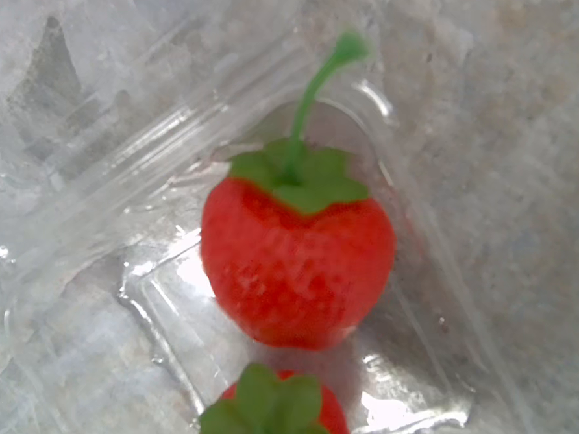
- How far off is the point at (182, 307) from whoever took this picture? No need to be exact. Don't use digits.
- One hundred twenty-eight millimetres
- I want to know how far the point at (18, 364) is from the point at (341, 288). No need to be exact. Don't use digits.
- One hundred twenty-one millimetres
- Compute the depth of the point at (341, 288) in camera coordinates. No need to be exact. Don't use digits.
- Eighty-nine millimetres
- Depth to the point at (223, 85), please. No need to be exact. Don't use digits.
- One hundred twelve millimetres
- Find the depth of the point at (18, 364). No need to be exact. Don't use digits.
- One hundred forty-six millimetres
